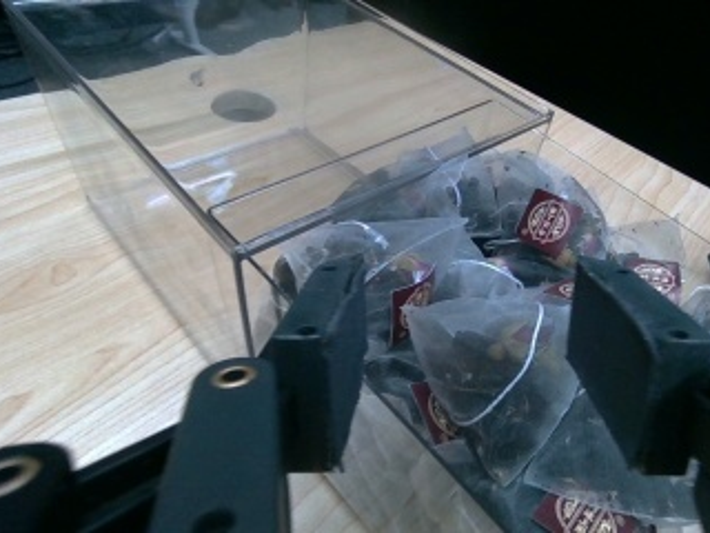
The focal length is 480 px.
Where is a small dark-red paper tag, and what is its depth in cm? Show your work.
Position in the image: (551, 216)
Opposite edges: (535, 248), (560, 199)
Size in pixels = sqrt((560 - 535)**2 + (248 - 199)**2) = 55 px
True size ~ 2.0 cm
Distance = focal length * true size / size in pixels = 480 * 2.0 / 55 = 17.5 cm
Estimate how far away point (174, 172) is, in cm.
30.8
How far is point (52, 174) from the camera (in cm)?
29.1
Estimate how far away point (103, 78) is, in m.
0.242
